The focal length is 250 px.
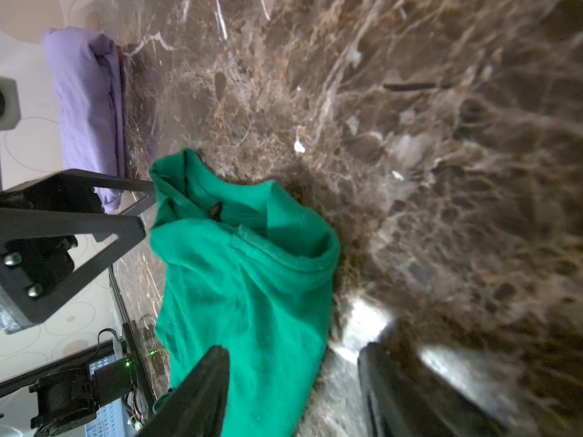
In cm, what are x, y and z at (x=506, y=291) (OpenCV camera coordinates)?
(5.9, 1.9, 6.7)

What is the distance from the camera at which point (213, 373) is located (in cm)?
8.0

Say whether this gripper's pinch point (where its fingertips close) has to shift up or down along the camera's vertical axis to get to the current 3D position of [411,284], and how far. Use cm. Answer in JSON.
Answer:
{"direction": "up", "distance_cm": 2.9}

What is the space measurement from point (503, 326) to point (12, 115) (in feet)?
0.977

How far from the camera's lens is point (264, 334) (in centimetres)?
12.5

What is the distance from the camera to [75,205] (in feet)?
0.741

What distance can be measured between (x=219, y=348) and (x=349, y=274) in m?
0.057

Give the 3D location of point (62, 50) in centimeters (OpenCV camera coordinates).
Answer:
(-30.9, -21.1, 33.1)

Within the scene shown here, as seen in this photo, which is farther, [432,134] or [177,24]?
[177,24]

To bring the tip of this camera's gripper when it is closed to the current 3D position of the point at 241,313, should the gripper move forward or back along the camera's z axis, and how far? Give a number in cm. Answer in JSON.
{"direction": "forward", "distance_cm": 5.4}

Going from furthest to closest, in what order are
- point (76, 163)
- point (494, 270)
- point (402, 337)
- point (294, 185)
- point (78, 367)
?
point (78, 367), point (76, 163), point (294, 185), point (402, 337), point (494, 270)

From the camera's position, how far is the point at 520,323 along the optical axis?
66 millimetres

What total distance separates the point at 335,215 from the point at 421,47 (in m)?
0.061

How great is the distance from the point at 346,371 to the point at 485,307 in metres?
0.065

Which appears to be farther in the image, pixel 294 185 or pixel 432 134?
pixel 294 185

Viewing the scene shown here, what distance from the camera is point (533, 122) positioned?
0.060 meters

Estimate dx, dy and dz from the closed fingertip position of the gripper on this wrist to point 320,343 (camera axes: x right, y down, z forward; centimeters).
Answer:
(1.1, 0.1, 1.2)

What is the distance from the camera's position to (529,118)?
0.198ft

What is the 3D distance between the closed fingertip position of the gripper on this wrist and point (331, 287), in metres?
0.029

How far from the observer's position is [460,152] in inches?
2.81

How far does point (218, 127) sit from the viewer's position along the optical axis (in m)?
0.170

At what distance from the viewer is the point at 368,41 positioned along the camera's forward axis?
8.7 cm

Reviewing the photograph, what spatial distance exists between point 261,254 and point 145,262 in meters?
0.330

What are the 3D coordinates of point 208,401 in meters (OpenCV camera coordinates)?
(-0.026, 0.053, 0.077)

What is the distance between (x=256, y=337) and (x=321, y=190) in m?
0.077

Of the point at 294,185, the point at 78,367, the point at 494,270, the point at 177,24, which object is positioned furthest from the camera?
the point at 78,367

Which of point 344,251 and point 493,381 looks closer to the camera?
point 493,381
